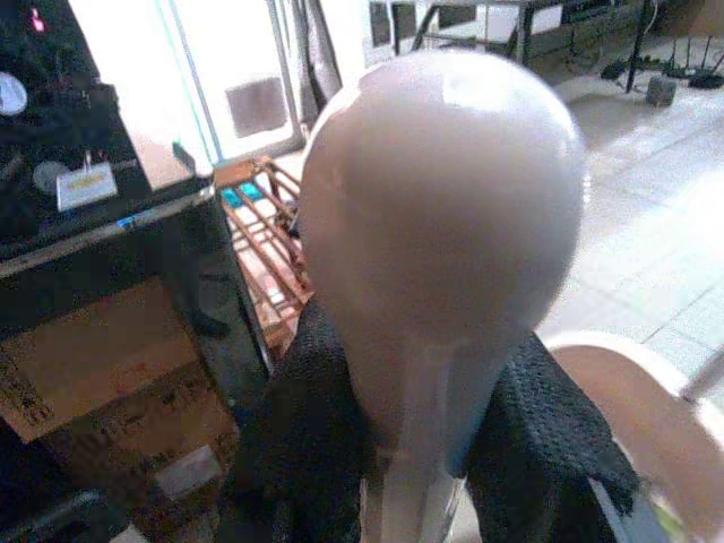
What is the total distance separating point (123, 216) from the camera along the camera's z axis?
15.70 inches

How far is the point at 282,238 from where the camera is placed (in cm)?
76.5

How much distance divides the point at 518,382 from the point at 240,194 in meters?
0.925

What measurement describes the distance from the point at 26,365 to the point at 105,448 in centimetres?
24.6

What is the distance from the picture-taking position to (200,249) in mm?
447

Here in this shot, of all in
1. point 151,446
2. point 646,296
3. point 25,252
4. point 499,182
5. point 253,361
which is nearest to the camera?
point 499,182

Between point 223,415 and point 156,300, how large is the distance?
316 mm

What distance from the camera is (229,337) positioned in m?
0.525

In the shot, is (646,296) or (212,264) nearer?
(212,264)

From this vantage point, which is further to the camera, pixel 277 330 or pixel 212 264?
pixel 277 330

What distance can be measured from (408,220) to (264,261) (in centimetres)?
69.7

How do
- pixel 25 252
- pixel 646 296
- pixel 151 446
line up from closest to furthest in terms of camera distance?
pixel 25 252
pixel 151 446
pixel 646 296

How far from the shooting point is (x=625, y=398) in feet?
1.536

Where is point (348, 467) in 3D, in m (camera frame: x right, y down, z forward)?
(-0.002, 0.026, 0.061)

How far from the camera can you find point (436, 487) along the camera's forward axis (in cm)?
7.5

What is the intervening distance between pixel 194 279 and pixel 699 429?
49.3 cm

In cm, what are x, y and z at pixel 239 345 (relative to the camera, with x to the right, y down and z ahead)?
(-14.8, 8.5, 54.0)

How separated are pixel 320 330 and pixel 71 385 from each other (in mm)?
590

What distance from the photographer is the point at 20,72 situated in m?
0.612

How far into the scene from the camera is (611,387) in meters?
0.475

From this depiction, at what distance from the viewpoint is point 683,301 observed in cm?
117.3

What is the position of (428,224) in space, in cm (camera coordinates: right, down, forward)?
(0.7, -0.5, 5.4)

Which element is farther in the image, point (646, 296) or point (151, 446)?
point (646, 296)
